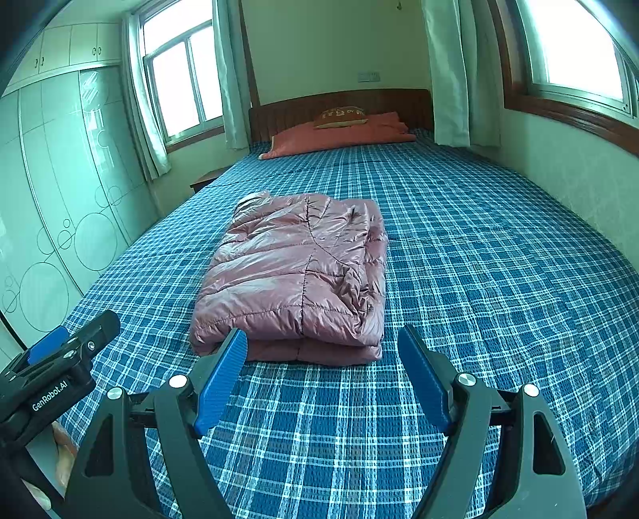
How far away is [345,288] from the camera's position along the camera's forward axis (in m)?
0.28

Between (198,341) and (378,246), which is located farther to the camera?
(378,246)

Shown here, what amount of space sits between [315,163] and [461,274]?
870mm

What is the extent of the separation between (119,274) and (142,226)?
1.99 metres

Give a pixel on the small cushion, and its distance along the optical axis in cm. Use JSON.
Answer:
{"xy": [340, 117], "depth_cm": 136.1}

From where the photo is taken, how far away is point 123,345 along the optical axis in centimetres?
30.2

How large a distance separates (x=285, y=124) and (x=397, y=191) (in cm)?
149.5

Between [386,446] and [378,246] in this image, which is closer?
[386,446]

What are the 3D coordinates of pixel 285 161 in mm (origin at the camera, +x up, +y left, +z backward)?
(532, 192, -1152)

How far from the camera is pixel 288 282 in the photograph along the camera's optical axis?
0.28 m

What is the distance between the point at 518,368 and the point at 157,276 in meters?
0.66

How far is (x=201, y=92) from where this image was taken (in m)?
1.67

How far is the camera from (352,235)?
37.3cm

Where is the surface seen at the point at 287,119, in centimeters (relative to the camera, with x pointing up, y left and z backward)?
(116.4, 28.0, -167.3)

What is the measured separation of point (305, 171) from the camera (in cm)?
91.9

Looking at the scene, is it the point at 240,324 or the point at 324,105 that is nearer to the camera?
the point at 240,324

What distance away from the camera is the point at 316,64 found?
1.45 m

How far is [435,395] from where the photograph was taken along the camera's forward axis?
0.231 ft
